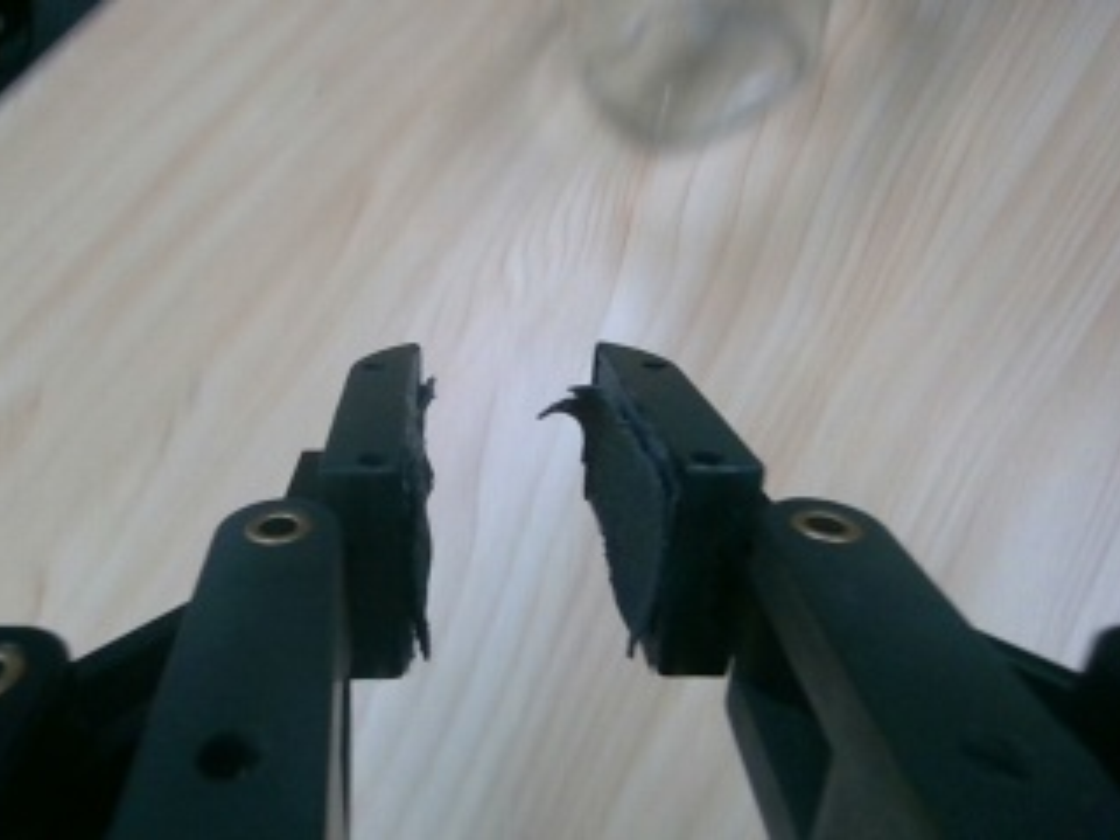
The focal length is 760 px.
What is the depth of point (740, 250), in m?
0.237
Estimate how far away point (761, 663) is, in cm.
7.4
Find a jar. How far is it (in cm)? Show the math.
Location: (698, 57)
Endpoints: (582, 75), (803, 75)
Size in pixels = 803 − 582 = 221 px
True size ≈ 7.9 cm
Distance from the camera = focal length × true size ÷ size in pixels = 760 × 7.9 ÷ 221 = 27.2 cm
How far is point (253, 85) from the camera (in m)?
0.350
